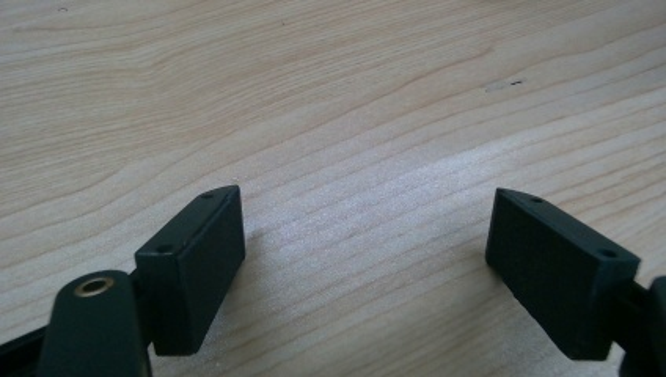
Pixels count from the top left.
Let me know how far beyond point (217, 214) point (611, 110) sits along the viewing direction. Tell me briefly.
Point (611, 110) is more remote from the camera than point (217, 214) by 5.8 centimetres.
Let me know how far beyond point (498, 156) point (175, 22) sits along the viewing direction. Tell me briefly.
Point (175, 22) is more remote from the camera than point (498, 156) by 3.5 centimetres.
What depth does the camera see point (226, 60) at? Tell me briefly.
The depth of point (226, 60) is 14.5 centimetres.
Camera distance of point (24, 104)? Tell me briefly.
The distance between the lens and point (24, 104) is 13.3 centimetres.
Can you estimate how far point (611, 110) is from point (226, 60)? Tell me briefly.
The distance separating point (226, 60) and point (611, 110) is roughly 15.7 centimetres.
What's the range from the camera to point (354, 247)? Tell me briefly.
Point (354, 247) appears at a camera distance of 10.7 centimetres.
